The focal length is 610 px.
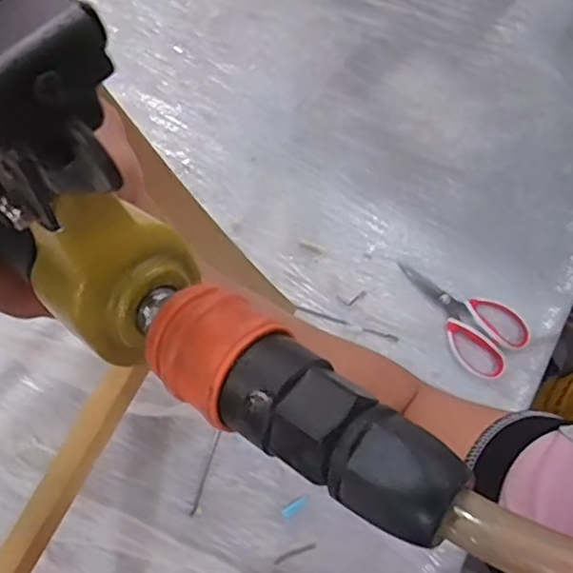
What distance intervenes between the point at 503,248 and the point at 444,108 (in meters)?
0.219

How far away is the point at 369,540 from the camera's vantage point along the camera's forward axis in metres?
0.742

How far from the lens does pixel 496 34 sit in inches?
35.39

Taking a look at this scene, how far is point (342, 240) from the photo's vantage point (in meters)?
0.823

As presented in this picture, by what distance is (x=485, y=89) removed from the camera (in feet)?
2.858

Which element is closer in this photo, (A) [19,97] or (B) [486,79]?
(A) [19,97]

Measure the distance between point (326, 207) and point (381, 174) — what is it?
0.294 feet

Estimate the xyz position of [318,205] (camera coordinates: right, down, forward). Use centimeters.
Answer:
(4.3, -11.0, 83.3)

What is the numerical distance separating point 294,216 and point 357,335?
18.0 centimetres

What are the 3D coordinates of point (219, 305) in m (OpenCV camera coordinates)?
(-0.016, 0.004, 0.145)

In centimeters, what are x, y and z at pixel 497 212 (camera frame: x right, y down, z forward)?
(29.0, -10.2, 84.4)

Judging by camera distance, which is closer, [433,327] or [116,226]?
[116,226]

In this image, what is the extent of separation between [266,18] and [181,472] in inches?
24.89

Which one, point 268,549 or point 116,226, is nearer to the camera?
point 116,226

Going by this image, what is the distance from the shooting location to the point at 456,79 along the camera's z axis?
883 mm

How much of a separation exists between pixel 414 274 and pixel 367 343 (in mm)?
113

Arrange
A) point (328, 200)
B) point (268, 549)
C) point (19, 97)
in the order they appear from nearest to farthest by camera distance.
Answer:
point (19, 97) < point (268, 549) < point (328, 200)

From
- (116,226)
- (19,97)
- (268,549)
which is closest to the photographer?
(19,97)

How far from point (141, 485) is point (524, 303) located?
0.547m

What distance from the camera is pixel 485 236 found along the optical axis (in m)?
0.834

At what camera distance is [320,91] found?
85.2 cm

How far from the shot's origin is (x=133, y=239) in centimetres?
15.3

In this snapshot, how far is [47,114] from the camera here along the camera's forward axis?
0.094 metres
